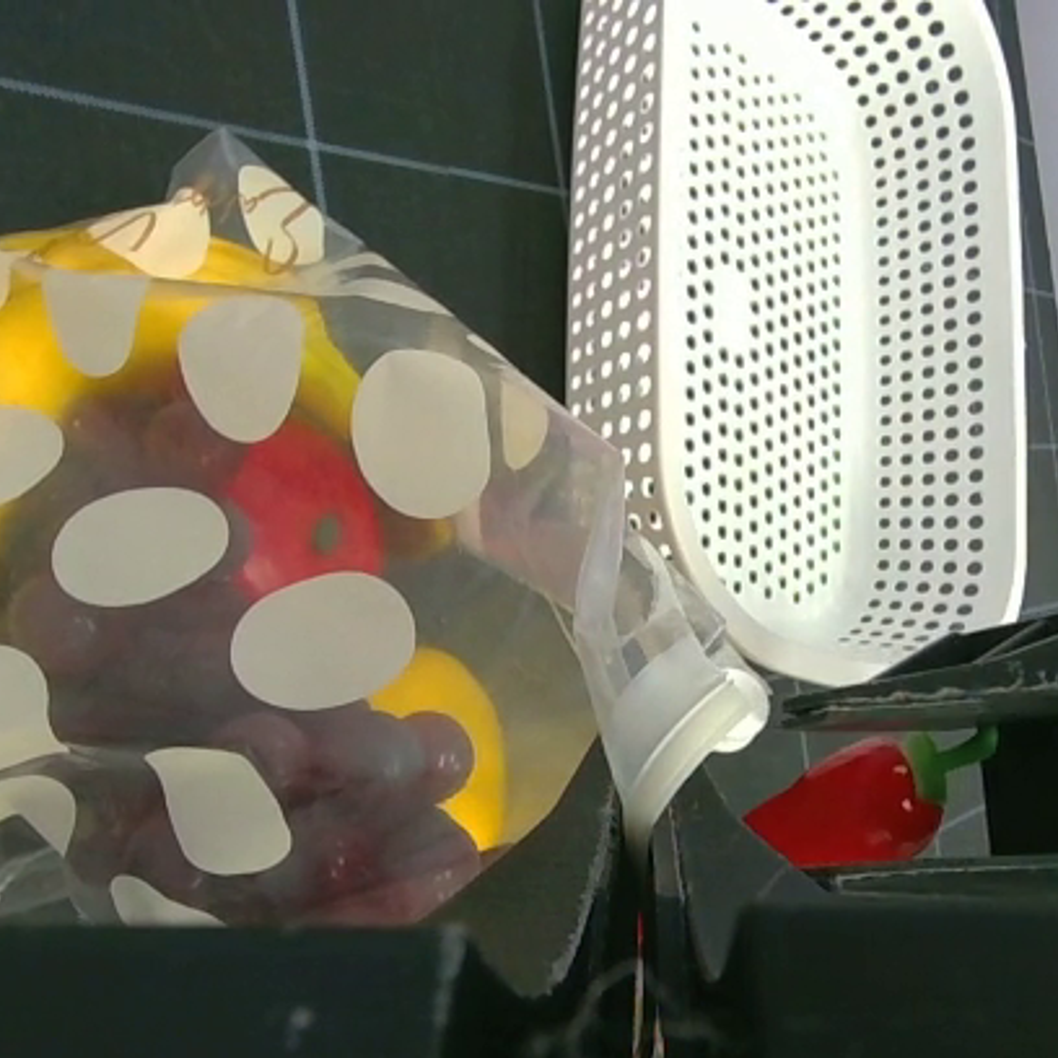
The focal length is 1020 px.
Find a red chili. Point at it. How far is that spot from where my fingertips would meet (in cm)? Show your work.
Where the fingertips would meet: at (643, 753), depth: about 14.9 cm
Red chili: at (296, 486), depth: about 22.9 cm
Ahead = object depth - fingertip depth = 22.9 - 14.9 = 8.0 cm
Right of the fingertips: about -8.0 cm
Down from the fingertips: about -5.0 cm
Straight-line distance = sqrt(ahead^2 + right^2 + down^2) = sqrt(8.0^2 + (-8.0)^2 + (-5.0)^2) = 12.4 cm
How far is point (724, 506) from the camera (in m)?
0.46
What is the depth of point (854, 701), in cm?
19.8
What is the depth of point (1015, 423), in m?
0.48
